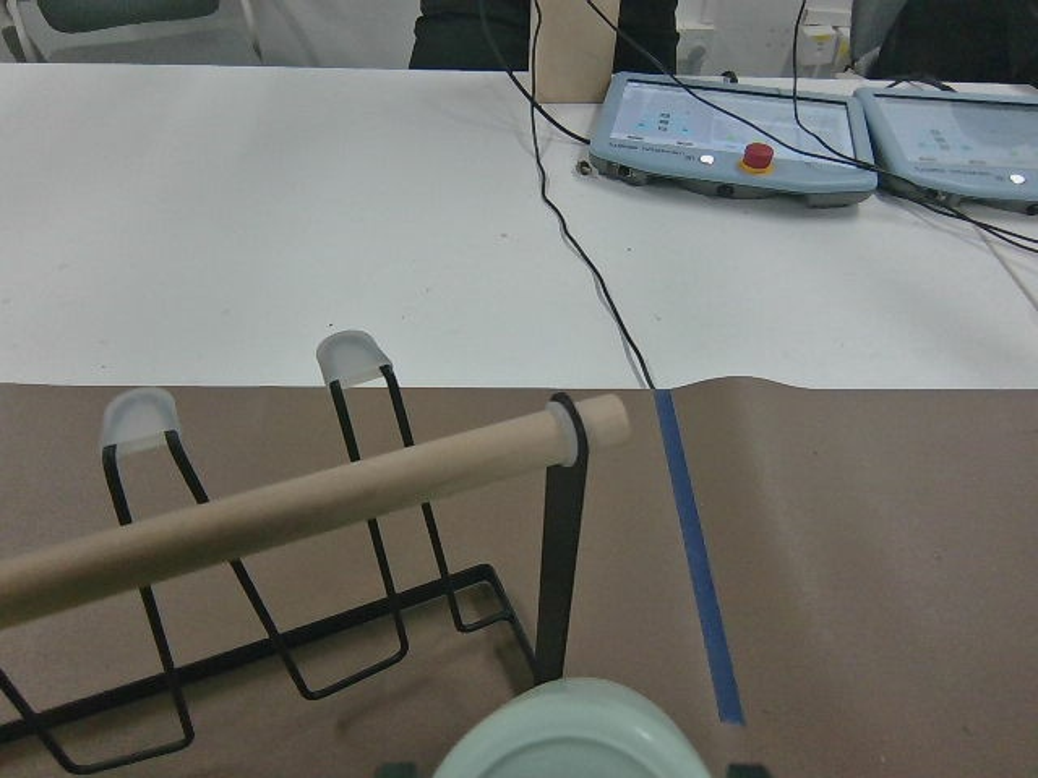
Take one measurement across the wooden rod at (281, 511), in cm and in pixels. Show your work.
True size ≈ 1.4 cm
Endpoints: (273, 484), (290, 541)
Size in pixels = √((290 − 273)² + (541 − 484)²) = 59 px
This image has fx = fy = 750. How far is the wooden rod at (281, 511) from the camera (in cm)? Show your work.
Depth = focal length × true size ÷ size in pixels = 750 × 1.4 ÷ 59 = 17.8 cm
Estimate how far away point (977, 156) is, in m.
0.829
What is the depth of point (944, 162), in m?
0.816
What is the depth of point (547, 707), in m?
0.193
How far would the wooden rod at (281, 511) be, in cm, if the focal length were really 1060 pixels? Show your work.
Depth = focal length × true size ÷ size in pixels = 1060 × 1.4 ÷ 59 = 25.2 cm
